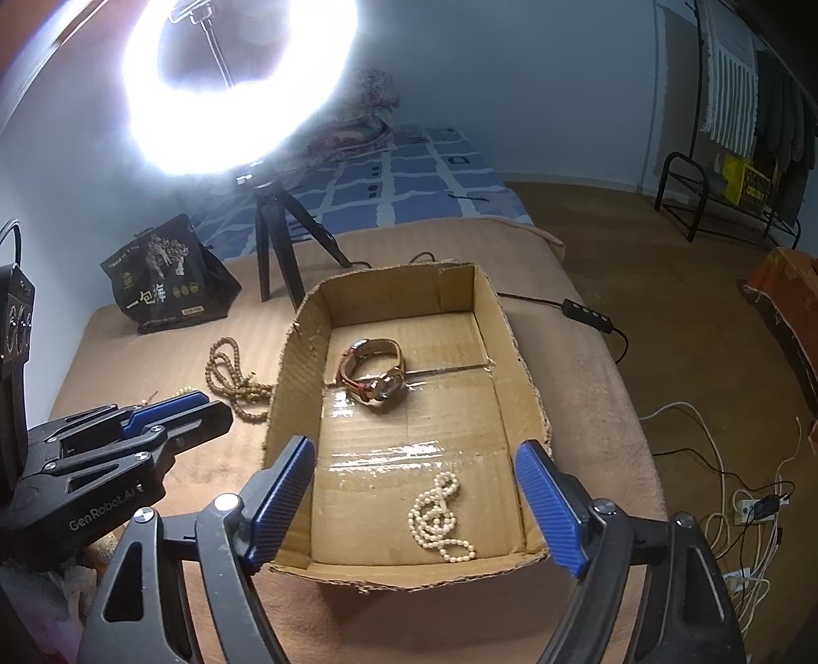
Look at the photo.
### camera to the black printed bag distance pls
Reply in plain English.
Measured from the camera, the black printed bag is 35.5cm away.

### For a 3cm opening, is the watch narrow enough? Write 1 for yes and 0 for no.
0

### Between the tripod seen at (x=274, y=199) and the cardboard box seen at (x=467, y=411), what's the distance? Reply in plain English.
The 3D distance between the tripod seen at (x=274, y=199) and the cardboard box seen at (x=467, y=411) comes to 28.6cm.

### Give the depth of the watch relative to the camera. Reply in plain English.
The watch has a depth from the camera of 26.1cm.

